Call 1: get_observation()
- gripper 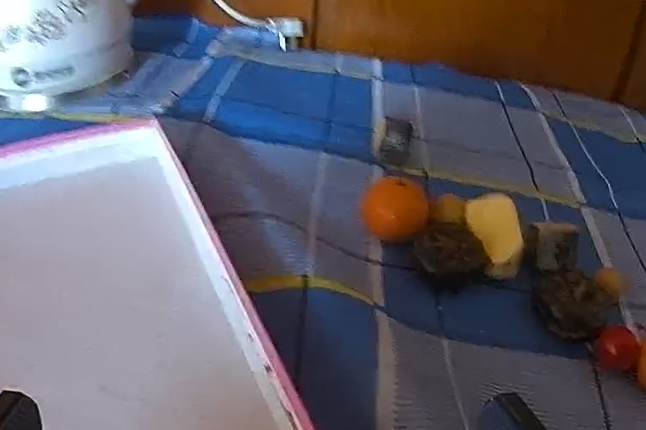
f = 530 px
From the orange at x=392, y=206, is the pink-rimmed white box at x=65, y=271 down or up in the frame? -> down
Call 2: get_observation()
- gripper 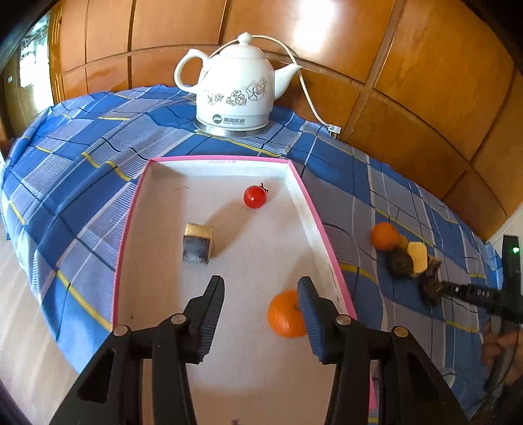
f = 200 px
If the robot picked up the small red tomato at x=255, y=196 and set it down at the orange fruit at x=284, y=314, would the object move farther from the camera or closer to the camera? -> closer
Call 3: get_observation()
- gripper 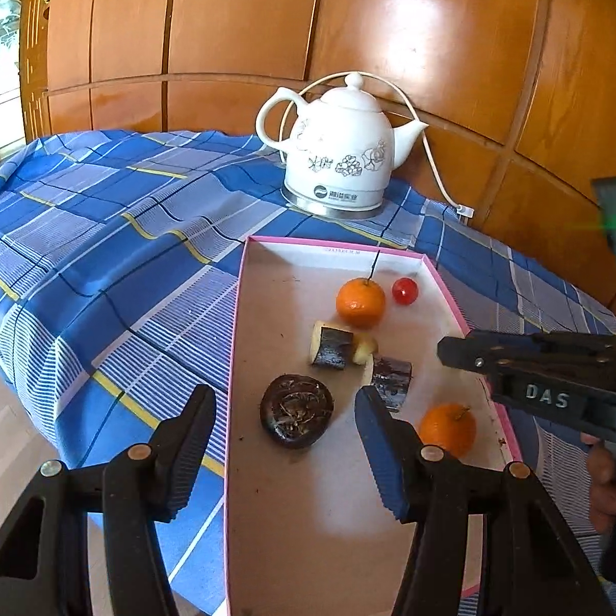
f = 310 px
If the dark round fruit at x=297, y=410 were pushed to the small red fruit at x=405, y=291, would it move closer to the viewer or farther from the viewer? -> farther
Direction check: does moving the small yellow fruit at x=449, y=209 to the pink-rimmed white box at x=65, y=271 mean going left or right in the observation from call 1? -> left
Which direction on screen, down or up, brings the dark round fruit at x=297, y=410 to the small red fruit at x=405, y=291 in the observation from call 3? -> up
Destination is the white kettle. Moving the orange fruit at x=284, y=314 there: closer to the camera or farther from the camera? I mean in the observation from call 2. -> farther
